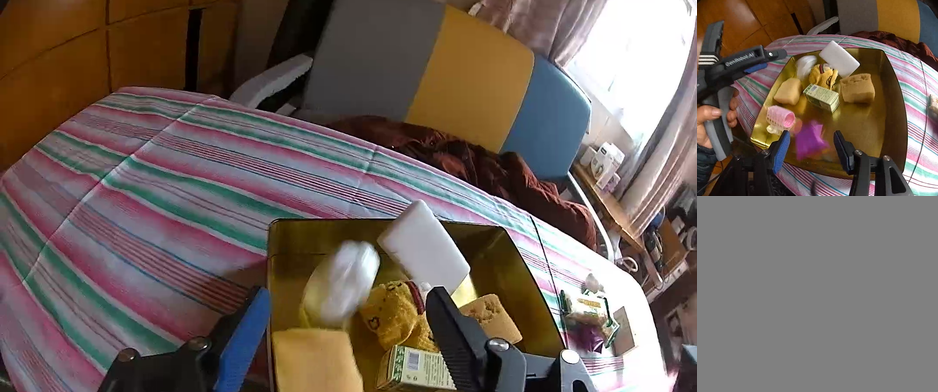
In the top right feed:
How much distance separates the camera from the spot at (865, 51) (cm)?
22.6 cm

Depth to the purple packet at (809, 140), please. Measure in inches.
7.3 in

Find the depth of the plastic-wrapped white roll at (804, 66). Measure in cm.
26.5 cm

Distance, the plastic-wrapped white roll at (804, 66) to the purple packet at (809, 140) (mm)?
188 mm

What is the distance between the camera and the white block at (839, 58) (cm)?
23.3 cm

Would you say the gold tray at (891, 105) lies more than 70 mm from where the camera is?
Yes

